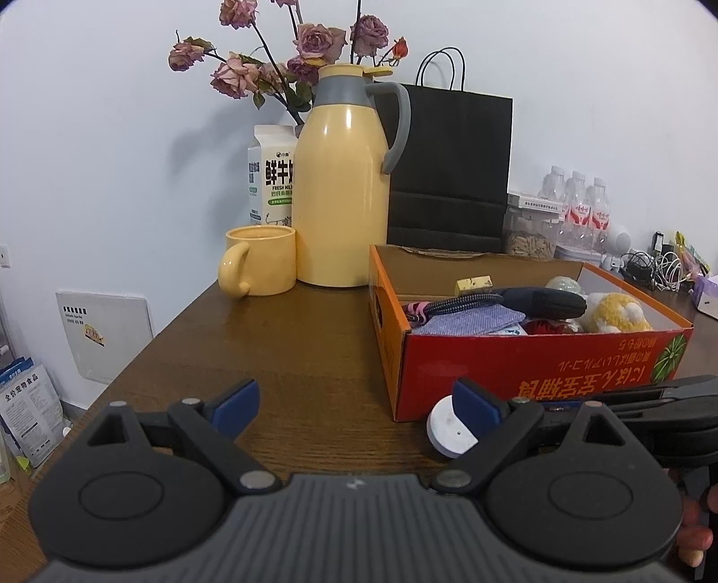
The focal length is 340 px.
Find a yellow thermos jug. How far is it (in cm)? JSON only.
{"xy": [345, 160], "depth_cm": 40.2}
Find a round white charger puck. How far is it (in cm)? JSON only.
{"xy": [449, 436], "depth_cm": 17.9}
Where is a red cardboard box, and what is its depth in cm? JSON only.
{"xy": [539, 367], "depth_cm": 20.6}
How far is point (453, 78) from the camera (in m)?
0.54
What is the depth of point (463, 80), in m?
0.56
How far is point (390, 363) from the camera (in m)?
0.24
